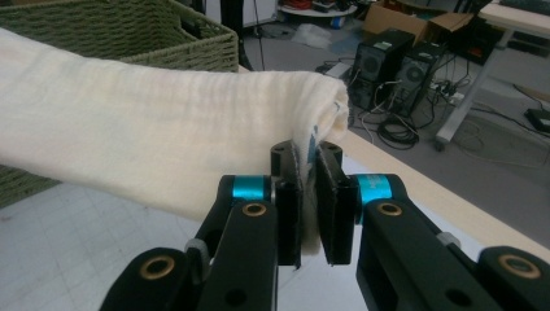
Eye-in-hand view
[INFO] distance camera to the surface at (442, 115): 5.6 ft.
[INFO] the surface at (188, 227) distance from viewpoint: 1.0 ft.
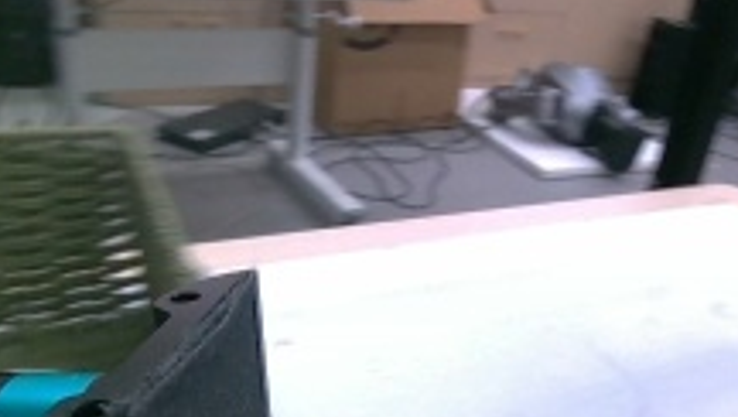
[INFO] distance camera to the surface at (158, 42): 6.5 ft.
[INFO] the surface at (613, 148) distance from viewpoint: 8.4 ft.
